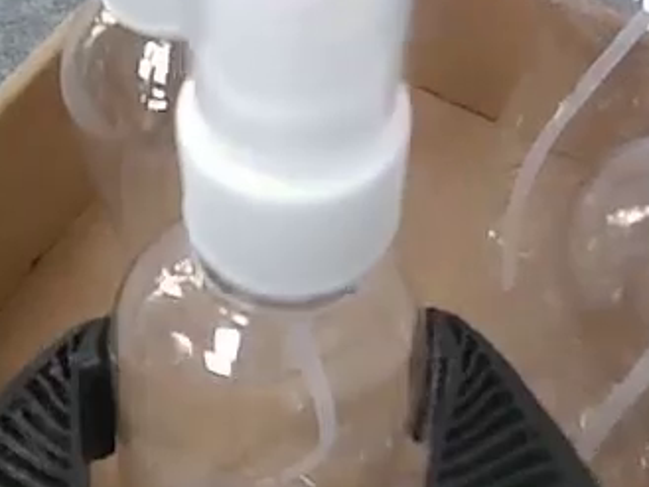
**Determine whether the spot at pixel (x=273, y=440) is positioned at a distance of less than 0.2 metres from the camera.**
Yes.

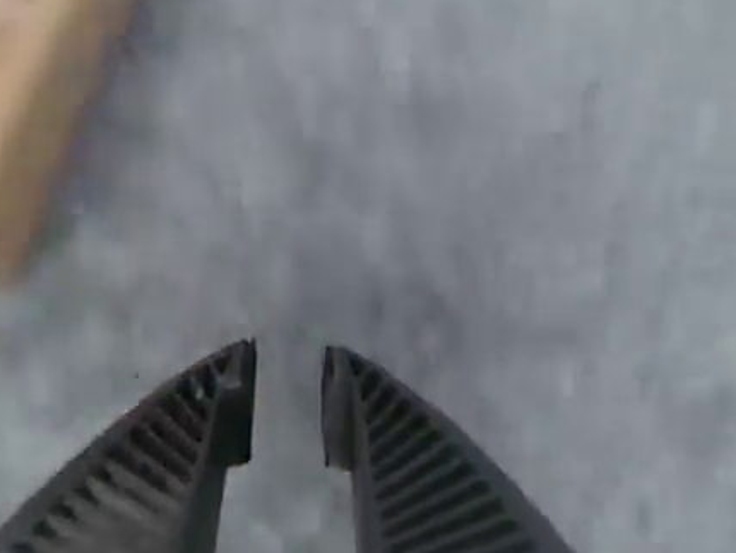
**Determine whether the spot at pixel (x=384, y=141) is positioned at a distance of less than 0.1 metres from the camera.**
No.

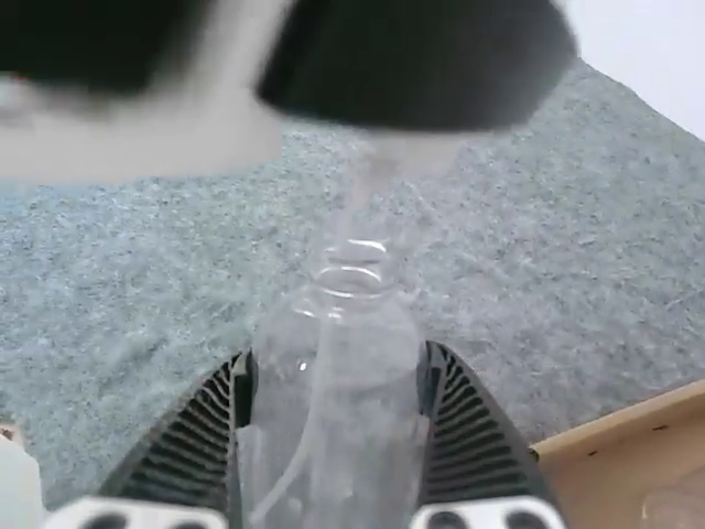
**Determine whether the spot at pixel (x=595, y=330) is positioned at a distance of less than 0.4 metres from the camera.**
Yes.

